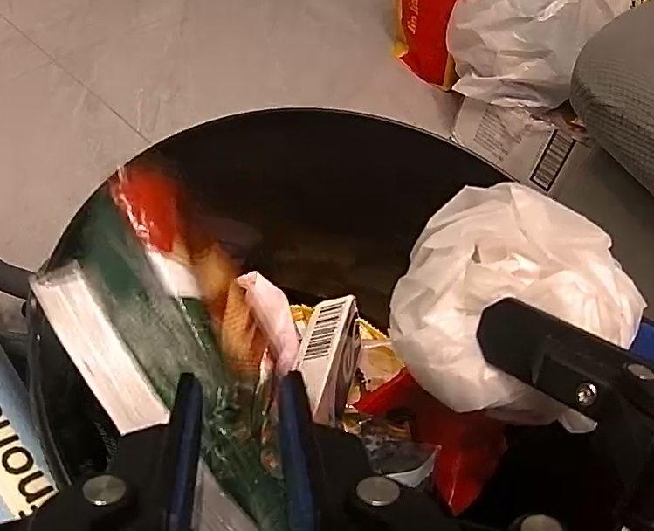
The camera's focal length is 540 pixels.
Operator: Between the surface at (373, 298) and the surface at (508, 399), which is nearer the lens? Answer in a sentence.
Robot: Looking at the surface at (508, 399) and the surface at (373, 298), the camera sits closer to the surface at (508, 399).
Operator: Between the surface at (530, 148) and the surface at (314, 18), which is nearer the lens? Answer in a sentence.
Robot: Looking at the surface at (314, 18) and the surface at (530, 148), the camera sits closer to the surface at (530, 148).
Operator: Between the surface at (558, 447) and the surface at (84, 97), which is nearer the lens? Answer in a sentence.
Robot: Looking at the surface at (84, 97) and the surface at (558, 447), the camera sits closer to the surface at (558, 447).
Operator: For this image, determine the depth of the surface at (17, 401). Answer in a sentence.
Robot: The depth of the surface at (17, 401) is 0.140 meters.
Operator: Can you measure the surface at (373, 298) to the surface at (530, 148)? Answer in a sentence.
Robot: A straight line from the surface at (373, 298) to the surface at (530, 148) would be 0.685 meters long.
